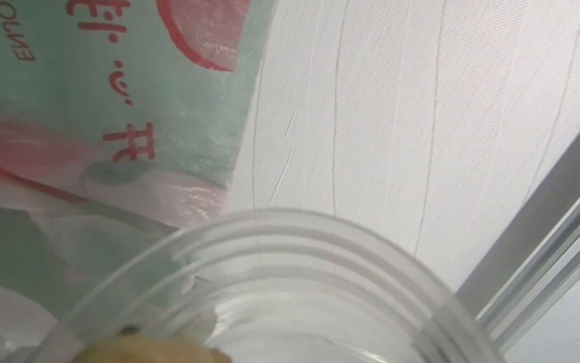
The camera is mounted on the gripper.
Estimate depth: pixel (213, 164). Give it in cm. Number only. 15.7
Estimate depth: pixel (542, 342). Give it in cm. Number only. 56.9
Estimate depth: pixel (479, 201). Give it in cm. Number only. 48.0
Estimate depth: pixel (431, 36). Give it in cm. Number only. 39.3
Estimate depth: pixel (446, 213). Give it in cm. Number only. 50.1
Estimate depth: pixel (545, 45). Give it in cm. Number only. 36.9
